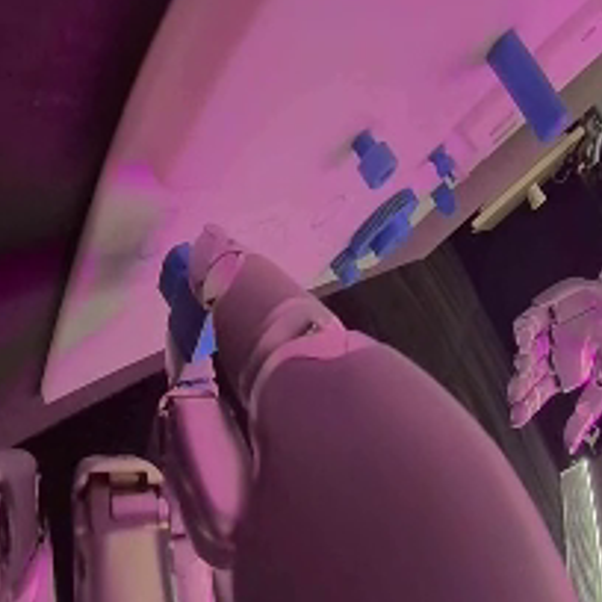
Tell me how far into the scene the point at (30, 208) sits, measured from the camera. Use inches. ~3.5 in
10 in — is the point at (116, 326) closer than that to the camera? yep
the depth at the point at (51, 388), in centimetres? ~15.3 cm
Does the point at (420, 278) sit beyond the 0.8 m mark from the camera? yep
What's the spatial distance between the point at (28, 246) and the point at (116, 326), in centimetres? ~7.1 cm
